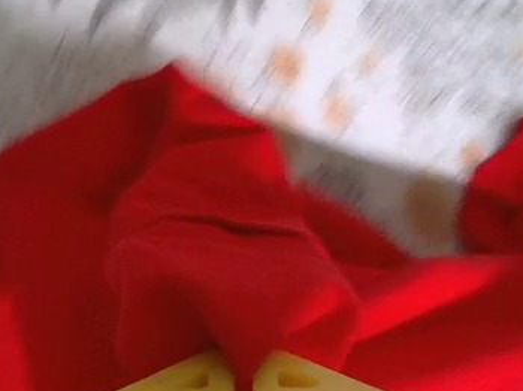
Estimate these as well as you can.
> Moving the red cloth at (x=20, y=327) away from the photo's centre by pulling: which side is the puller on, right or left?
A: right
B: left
B
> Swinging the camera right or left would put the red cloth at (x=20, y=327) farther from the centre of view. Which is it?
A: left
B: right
B
